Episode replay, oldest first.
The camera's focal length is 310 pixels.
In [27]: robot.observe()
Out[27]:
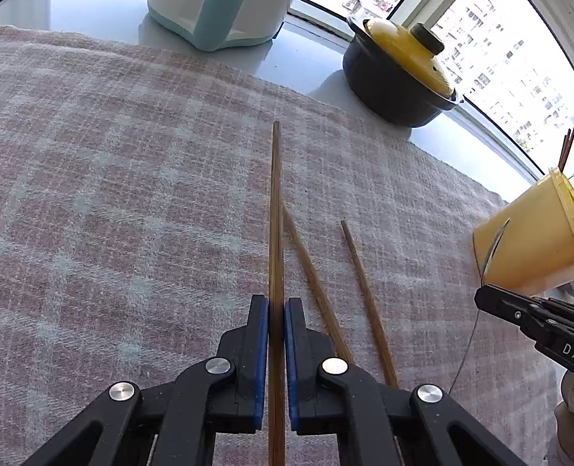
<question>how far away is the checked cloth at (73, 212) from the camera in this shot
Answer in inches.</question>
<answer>6.0</answer>
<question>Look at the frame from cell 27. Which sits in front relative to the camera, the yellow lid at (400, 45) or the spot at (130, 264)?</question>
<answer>spot at (130, 264)</answer>
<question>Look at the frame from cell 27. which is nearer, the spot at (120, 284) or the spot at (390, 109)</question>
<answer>spot at (120, 284)</answer>
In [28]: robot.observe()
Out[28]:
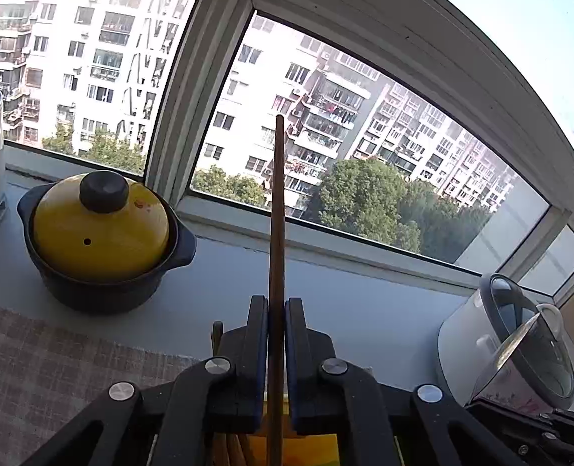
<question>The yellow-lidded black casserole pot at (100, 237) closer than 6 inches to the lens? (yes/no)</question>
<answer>No</answer>
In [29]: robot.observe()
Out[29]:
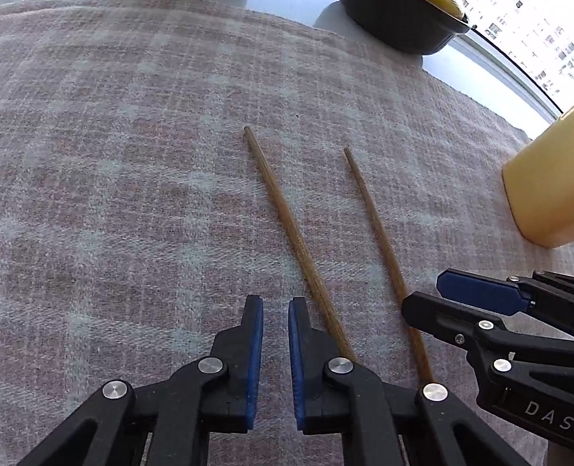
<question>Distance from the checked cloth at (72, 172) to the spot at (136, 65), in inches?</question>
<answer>3.4</answer>
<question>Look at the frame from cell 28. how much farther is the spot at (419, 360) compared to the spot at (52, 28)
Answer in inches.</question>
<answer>6.8</answer>
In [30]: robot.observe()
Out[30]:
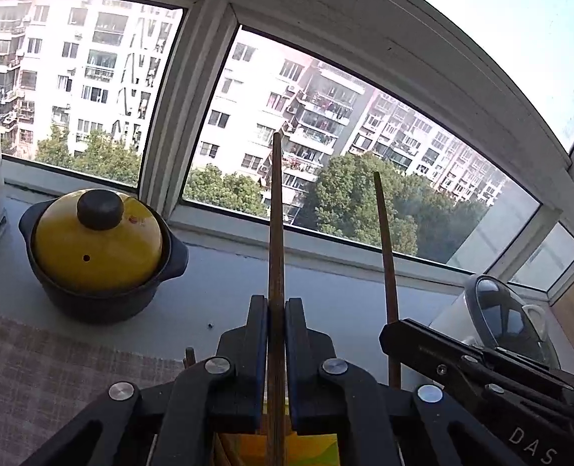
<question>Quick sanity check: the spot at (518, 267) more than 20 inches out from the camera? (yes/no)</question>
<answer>Yes</answer>
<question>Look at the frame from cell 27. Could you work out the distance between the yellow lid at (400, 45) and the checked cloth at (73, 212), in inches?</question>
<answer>14.1</answer>
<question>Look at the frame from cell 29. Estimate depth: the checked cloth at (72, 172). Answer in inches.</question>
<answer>4.9</answer>
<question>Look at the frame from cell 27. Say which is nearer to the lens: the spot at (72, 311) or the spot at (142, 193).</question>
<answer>spot at (72, 311)</answer>
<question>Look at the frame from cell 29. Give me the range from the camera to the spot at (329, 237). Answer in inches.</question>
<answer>6.5</answer>
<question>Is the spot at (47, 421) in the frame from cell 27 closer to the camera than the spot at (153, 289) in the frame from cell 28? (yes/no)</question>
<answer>Yes</answer>
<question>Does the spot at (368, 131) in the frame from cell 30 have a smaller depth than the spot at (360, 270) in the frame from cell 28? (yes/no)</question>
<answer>Yes</answer>
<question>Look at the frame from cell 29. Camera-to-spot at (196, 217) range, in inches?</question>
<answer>5.6</answer>
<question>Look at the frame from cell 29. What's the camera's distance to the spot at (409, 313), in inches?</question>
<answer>5.7</answer>
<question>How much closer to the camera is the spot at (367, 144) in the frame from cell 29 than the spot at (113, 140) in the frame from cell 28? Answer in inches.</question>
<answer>7.3</answer>
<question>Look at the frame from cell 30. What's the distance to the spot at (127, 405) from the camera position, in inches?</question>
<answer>2.4</answer>
